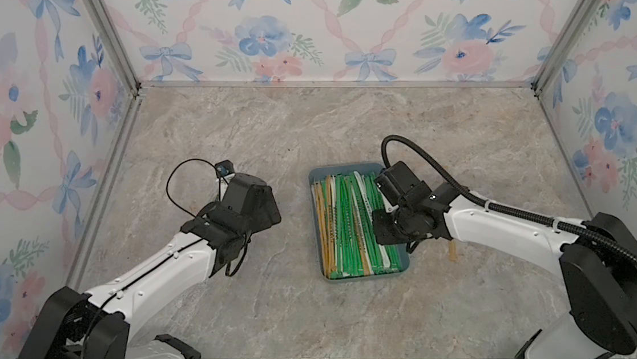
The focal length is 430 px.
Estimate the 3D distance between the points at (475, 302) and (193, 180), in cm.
67.7
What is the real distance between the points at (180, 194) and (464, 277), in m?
0.660
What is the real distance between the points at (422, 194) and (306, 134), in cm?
47.1
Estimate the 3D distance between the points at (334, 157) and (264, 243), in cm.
28.1
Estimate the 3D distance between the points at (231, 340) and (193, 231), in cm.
31.6
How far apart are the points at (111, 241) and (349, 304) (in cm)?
53.4
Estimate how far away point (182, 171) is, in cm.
105.0
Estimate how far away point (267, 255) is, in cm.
91.9
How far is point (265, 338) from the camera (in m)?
0.813
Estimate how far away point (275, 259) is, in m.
0.912
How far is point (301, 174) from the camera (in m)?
1.042
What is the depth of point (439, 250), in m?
0.925
